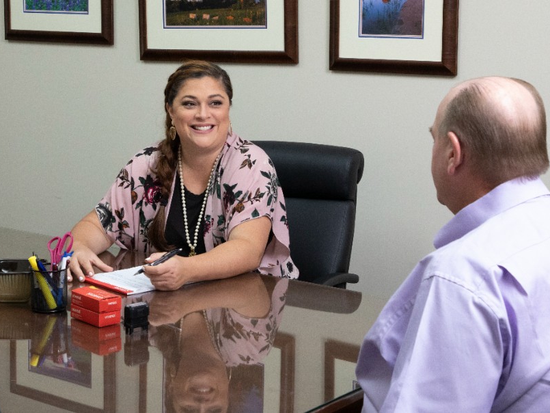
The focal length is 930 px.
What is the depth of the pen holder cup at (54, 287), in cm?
213.9
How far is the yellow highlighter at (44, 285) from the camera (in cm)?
213.1
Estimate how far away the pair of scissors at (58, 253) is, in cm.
235.7
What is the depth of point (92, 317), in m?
2.041
